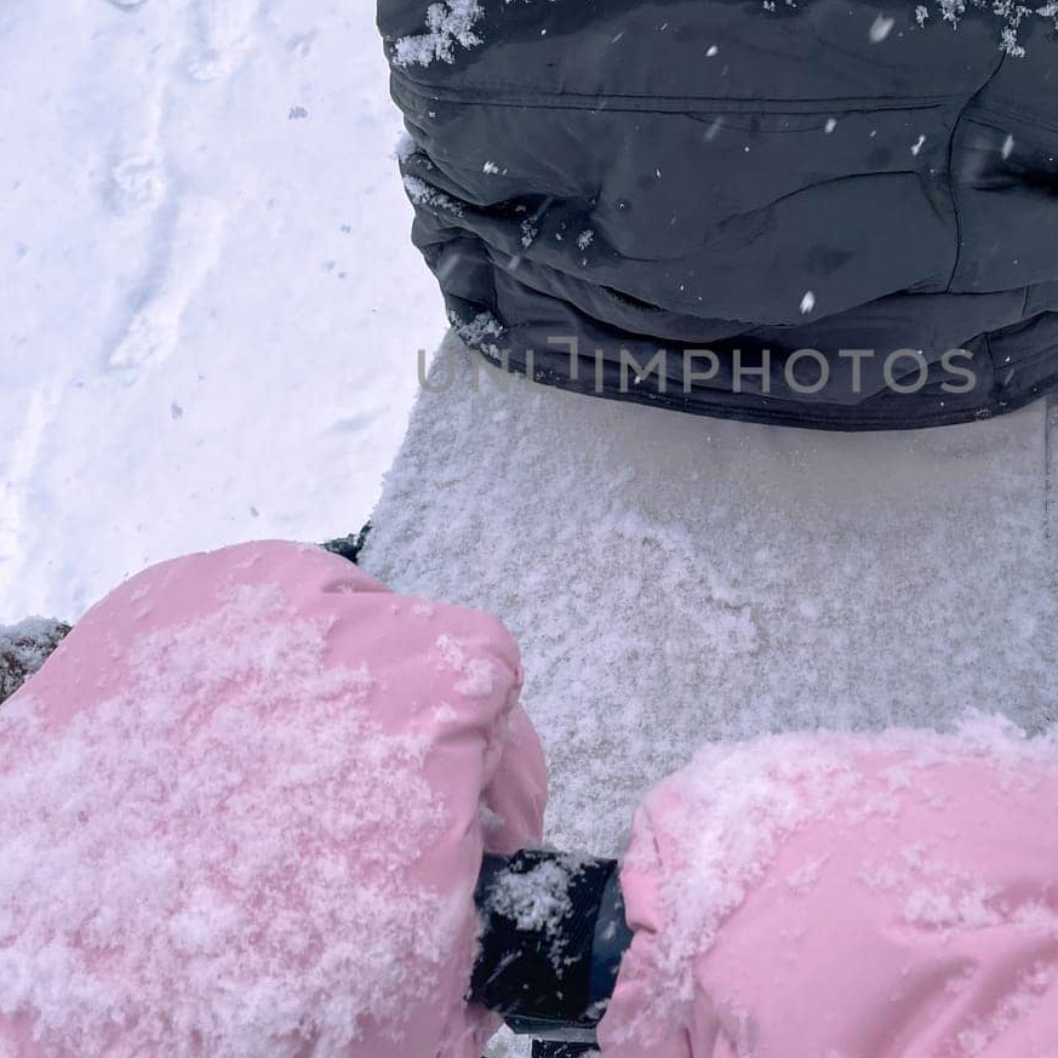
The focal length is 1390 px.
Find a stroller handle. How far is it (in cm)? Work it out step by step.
Position in the image: (549, 942)
Edges: (549, 850), (549, 1042)
Apparent size = 1042 - 850 = 192 px
Actual size: about 5.6 cm
Distance from the camera = focal length * actual size / apparent size = 1390 * 5.6 / 192 = 40.5 cm
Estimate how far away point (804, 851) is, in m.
0.38
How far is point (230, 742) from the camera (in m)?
0.39
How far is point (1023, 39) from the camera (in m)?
0.52
